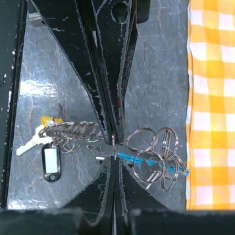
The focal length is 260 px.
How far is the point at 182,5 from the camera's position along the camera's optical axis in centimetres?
38.0

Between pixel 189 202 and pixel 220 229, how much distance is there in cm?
32.6

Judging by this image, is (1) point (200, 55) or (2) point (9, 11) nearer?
(2) point (9, 11)

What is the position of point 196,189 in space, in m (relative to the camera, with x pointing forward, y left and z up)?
(0.336, -0.105, -0.096)

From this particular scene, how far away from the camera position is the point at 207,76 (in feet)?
1.194

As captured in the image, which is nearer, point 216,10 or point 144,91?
point 144,91

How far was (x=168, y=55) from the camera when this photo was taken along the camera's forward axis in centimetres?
36.5

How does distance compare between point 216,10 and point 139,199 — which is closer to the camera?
point 139,199

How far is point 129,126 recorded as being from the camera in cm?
34.0

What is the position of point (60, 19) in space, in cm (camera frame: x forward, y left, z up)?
(11.6, 2.5, 4.3)

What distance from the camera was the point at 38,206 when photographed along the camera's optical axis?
305 mm

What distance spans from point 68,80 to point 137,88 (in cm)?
9.1

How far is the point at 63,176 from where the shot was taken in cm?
31.5

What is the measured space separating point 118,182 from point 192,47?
0.307 m

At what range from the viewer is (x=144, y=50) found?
359mm

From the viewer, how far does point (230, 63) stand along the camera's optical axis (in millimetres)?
374

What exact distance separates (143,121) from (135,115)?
0.043 feet
